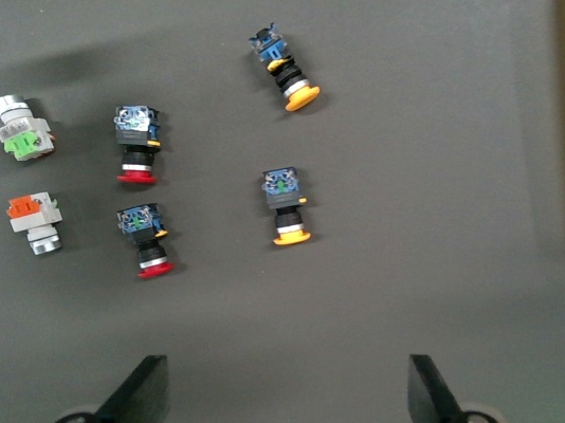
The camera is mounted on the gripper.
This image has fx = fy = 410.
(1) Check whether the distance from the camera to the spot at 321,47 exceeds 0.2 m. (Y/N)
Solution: Y
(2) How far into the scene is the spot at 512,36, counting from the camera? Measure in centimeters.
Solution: It's roughly 40.2 cm from the lens.
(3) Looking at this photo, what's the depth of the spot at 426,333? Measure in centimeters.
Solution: It's roughly 45.4 cm from the lens.
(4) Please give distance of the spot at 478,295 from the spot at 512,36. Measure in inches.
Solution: Looks like 10.8 in.
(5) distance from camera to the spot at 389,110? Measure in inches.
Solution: The depth is 16.7 in.
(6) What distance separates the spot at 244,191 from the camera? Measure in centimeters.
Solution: That's 45.1 cm.
